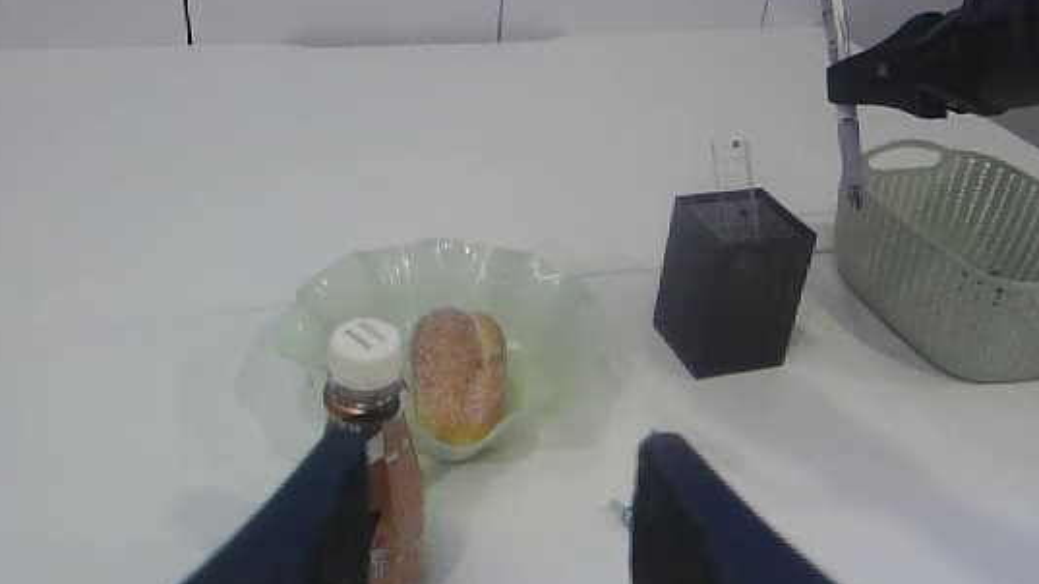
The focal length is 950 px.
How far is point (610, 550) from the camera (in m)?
0.53
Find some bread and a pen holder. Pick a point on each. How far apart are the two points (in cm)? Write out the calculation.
Bread: pixel (457, 347), depth ≈ 58.3 cm
Pen holder: pixel (738, 246), depth ≈ 62.0 cm
Difference across the image ≈ 19.2 cm
Depth difference = 62.0 - 58.3 = 3.7 cm
Total distance = sqrt(difference across the image^2 + depth difference^2) = sqrt(19.2^2 + 3.7^2) = 19.6 cm
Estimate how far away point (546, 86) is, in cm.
115.8
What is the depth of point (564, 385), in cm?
63.1
